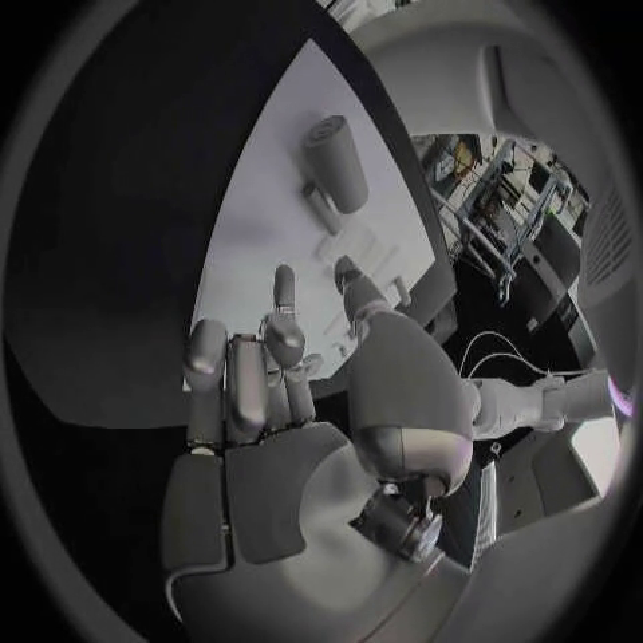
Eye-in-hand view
Distance from camera: which is greater, the spot at pixel (x=330, y=356) or the spot at pixel (x=281, y=152)?
a) the spot at pixel (x=330, y=356)
b) the spot at pixel (x=281, y=152)
Answer:
a
Please tell me the depth of the spot at pixel (x=332, y=204) as seen from the camera.
a) 6.1 inches
b) 1.0 inches
c) 3.3 inches
d) 1.8 inches
Answer:
a
Please verify whether the lens is less than 3 inches from the spot at pixel (x=206, y=244).
a) No
b) Yes
Answer:
a
If you stretched a string from the spot at pixel (x=261, y=227) straight to the spot at pixel (x=206, y=244), how long would it be?
a) 1.0 inches
b) 2.0 inches
c) 4.0 inches
d) 8.0 inches
Answer:
b
Say which is more distant from the camera: the spot at pixel (x=261, y=227) or the spot at pixel (x=196, y=166).
a) the spot at pixel (x=196, y=166)
b) the spot at pixel (x=261, y=227)
Answer:
b
